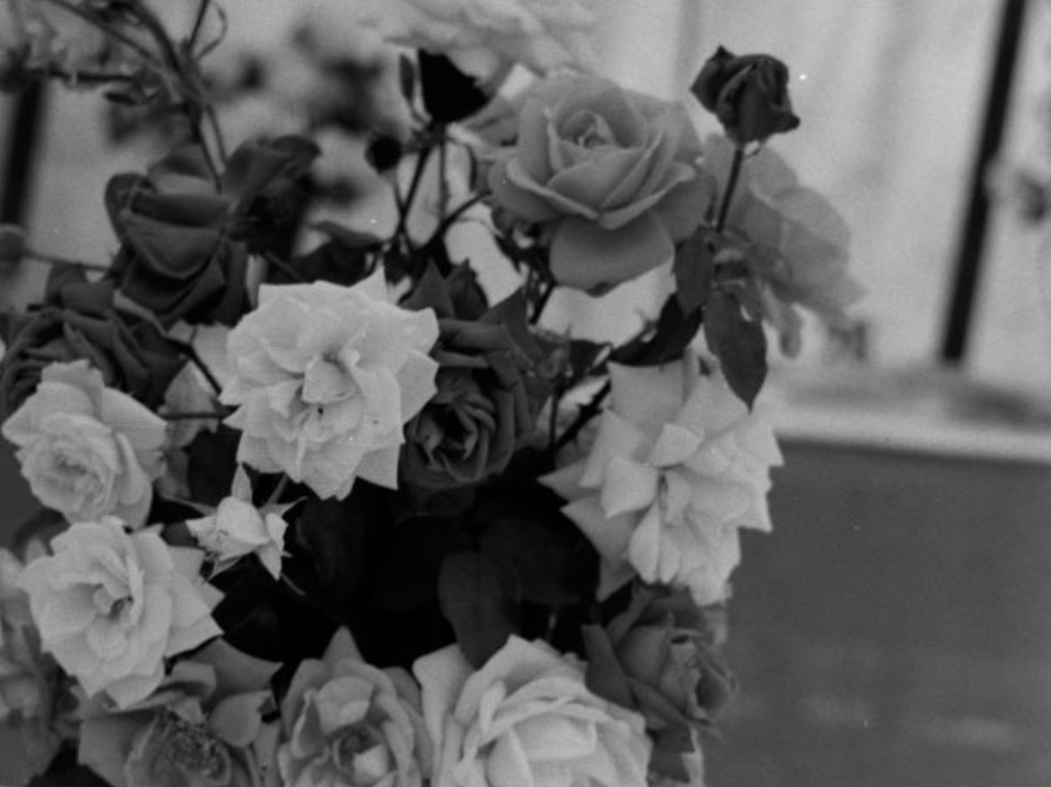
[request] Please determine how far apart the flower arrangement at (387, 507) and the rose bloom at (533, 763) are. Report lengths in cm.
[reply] About 10.5 cm
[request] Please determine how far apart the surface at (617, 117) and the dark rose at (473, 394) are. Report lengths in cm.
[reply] About 12.0 cm
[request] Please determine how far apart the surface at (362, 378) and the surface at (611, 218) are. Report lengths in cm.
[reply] About 11.0 cm
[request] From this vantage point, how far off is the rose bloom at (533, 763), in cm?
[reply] About 93.9 cm
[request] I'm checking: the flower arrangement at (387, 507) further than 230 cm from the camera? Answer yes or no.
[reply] No
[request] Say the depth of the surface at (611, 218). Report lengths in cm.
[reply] About 94.0 cm
